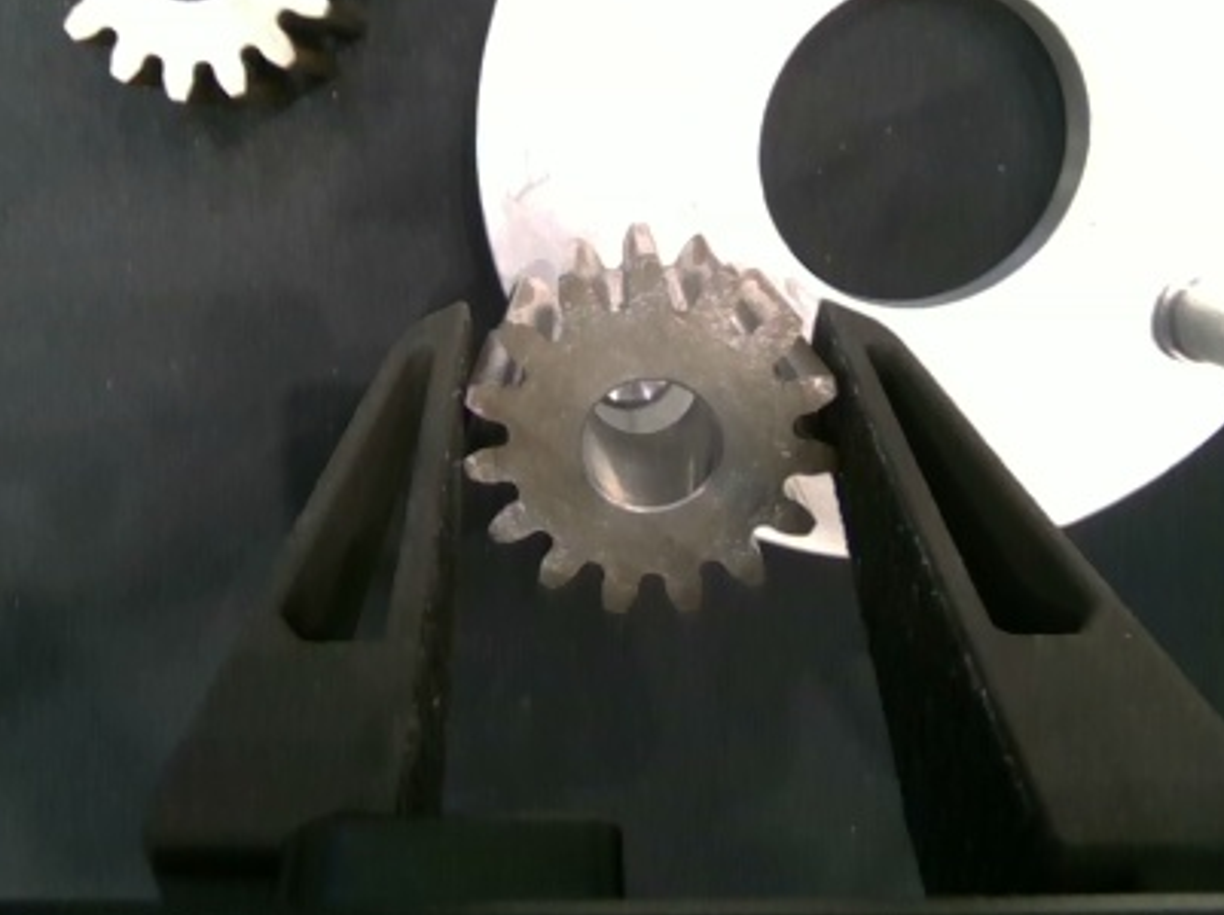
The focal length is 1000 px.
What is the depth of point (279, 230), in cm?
16.6
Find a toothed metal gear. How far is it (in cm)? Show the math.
Pixel: (651, 376)
Endpoints: (484, 355), (789, 480)
Size in the image = √((789 - 484)² + (480 - 355)²) = 330 px
Physical size ≈ 3.6 cm
Depth = focal length × physical size / size in the image = 1000 × 3.6 / 330 = 10.9 cm
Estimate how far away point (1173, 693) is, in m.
0.070
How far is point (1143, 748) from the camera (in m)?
0.067
